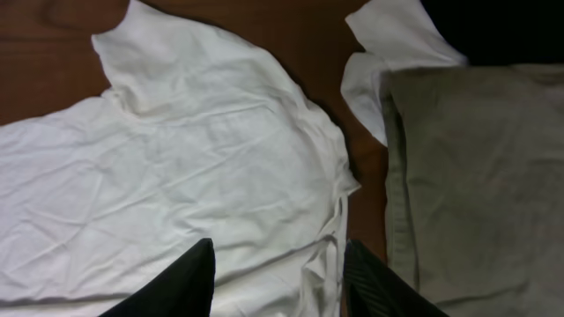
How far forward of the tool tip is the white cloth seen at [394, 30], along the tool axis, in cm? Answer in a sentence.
Measured along the approach axis, the fingertips are short of the white cloth seen at [394, 30] by 26.4 centimetres.
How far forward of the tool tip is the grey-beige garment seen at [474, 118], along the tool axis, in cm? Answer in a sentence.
Measured along the approach axis, the fingertips are short of the grey-beige garment seen at [474, 118] by 16.7 centimetres.
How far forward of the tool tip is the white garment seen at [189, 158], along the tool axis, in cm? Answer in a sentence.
Measured along the approach axis, the fingertips are short of the white garment seen at [189, 158] by 21.8 centimetres.
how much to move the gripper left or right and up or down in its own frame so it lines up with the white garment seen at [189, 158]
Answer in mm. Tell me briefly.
Go 103 millimetres left and 63 millimetres down.
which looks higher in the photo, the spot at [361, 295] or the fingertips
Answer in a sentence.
In the photo, the fingertips appear higher than the spot at [361, 295].
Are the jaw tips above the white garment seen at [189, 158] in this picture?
No.
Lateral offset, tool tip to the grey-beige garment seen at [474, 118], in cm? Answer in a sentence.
To be in line with the grey-beige garment seen at [474, 118], the fingertips should slide 16.8 centimetres right.
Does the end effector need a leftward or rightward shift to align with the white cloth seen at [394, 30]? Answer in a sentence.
Relative to my fingers, the white cloth seen at [394, 30] is on my right.
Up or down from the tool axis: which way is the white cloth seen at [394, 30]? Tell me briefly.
Go up.
